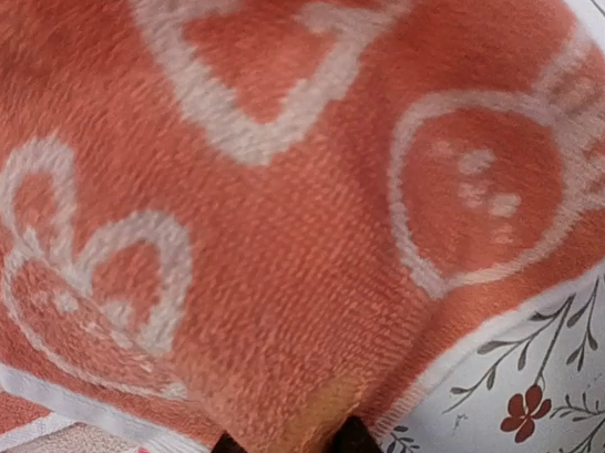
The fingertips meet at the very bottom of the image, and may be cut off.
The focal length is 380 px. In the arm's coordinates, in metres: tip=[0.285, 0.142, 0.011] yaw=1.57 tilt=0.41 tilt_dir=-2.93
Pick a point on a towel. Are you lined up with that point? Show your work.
Towel: pixel (263, 198)
Going straight down, the gripper lands at: (294, 429)
Offset right in the picture: about -0.003 m
Offset up in the picture: about 0.062 m
Picture right, in the arm's axes = (cos(yaw), sin(yaw)) = (cos(1.57), sin(1.57)) = (0.001, 1.000)
Picture up, in the arm's axes = (-sin(yaw), cos(yaw)) = (-1.000, 0.001)
Move = offset right * picture right + offset up * picture up = -0.003 * (0.001, 1.000) + 0.062 * (-1.000, 0.001) = (-0.062, -0.003) m
Goal = tip + move = (0.285, 0.142) + (-0.062, -0.003) = (0.223, 0.139) m
Distance to move = sqrt((-0.062)^2 + (-0.003)^2) = 0.062 m
Lined up (within 0.02 m)? 0.062 >= 0.02, so no
